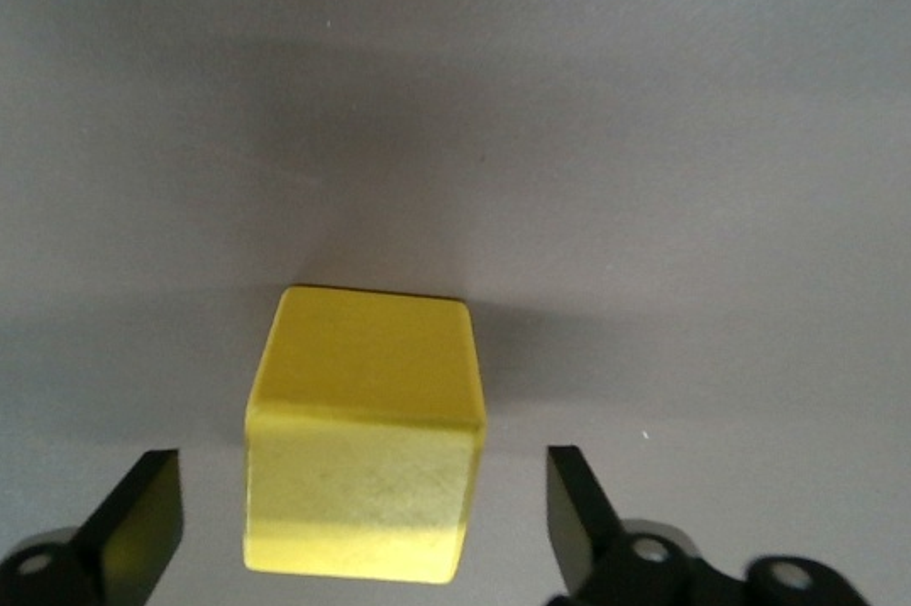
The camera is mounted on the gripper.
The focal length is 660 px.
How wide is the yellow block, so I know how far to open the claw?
5.0 cm

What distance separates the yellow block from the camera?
13.6 cm

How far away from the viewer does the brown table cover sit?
15.1 cm

